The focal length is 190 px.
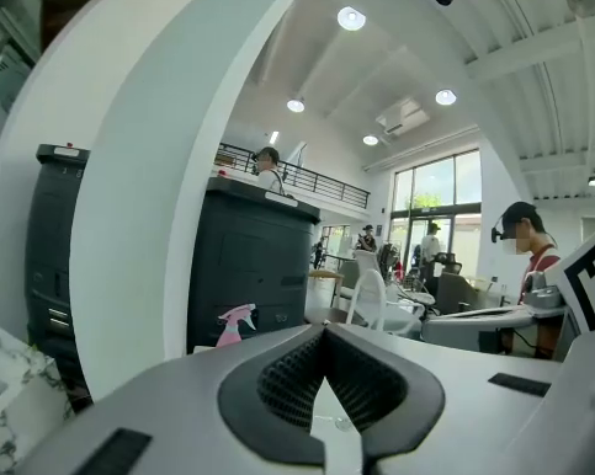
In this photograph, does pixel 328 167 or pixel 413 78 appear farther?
pixel 328 167

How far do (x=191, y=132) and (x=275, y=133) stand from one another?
6327 mm

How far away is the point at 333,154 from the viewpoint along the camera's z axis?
628.2 centimetres

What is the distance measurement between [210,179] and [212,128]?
0.653ft

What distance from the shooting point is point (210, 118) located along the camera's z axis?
0.34 m

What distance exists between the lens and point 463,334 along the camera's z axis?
0.352 ft

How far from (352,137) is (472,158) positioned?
4.17m

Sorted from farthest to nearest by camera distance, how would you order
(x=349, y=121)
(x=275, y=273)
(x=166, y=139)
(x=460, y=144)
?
(x=349, y=121), (x=460, y=144), (x=275, y=273), (x=166, y=139)

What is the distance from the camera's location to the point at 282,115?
5.38 meters

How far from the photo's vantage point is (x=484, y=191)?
3.15m

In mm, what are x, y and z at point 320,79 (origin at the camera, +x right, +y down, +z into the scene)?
(532, -4420, 4236)

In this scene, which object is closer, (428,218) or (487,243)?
(487,243)

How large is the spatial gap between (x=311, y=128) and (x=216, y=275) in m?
6.57

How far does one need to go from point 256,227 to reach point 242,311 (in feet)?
1.02

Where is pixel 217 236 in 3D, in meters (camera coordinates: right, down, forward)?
(-0.267, -0.002, 0.604)

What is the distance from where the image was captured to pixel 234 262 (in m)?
0.63

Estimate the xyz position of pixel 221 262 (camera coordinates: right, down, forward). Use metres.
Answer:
(-0.258, 0.084, 0.612)

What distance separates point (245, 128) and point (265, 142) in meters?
0.78

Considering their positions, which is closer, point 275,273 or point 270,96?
point 275,273

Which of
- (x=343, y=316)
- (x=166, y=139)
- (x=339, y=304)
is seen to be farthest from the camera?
(x=339, y=304)

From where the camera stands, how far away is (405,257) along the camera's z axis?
544.7cm

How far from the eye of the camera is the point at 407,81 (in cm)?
339.1

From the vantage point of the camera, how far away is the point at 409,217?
18.034ft
